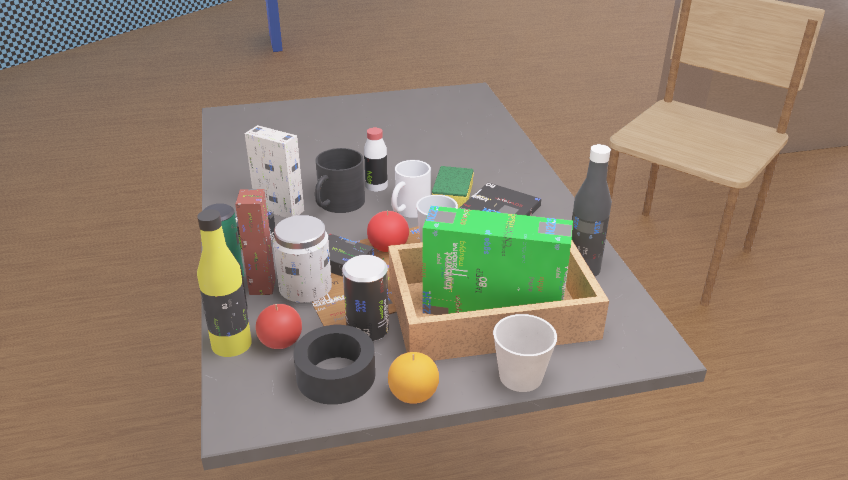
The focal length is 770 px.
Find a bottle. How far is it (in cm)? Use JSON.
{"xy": [221, 290], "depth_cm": 108.4}
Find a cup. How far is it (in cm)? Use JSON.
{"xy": [523, 340], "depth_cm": 112.7}
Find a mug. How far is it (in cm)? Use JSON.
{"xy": [410, 186], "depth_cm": 143.8}
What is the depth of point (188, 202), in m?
2.968
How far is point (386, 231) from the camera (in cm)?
133.1
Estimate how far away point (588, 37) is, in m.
4.514
